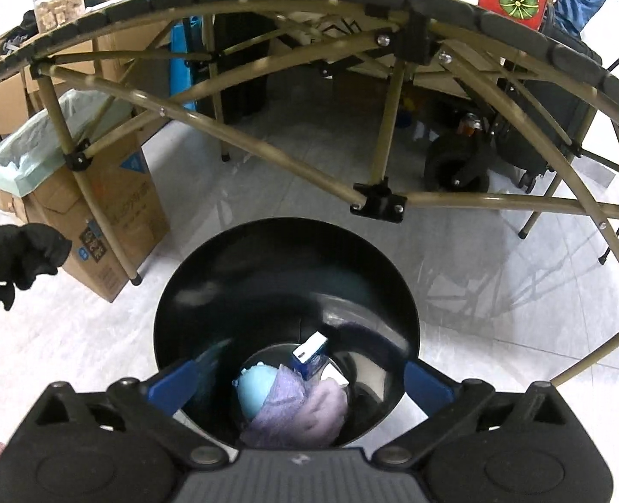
Question: what is distance between the spot at <541, 141> and the black bin located at <284, 319>
Answer: 37.4cm.

Question: what is distance between the spot at <566, 209> and the spot at <63, 178>
Answer: 60.1cm.

Question: what is distance between the spot at <86, 385> and the spot at <255, 377>
Answer: 33.0cm.

Question: what is distance between the spot at <527, 149> and the spot at <411, 83>
Answer: 46.5cm.

Question: Tell me the distance from the viewpoint to the black bin located at <284, 319>.
Answer: 43.6cm.

Question: Quick one: depth of the spot at <86, 385>?
Answer: 43.4cm.

Question: If you measured from the camera, would the spot at <541, 141> or the spot at <63, 178> be closer?
Answer: The spot at <541, 141>.

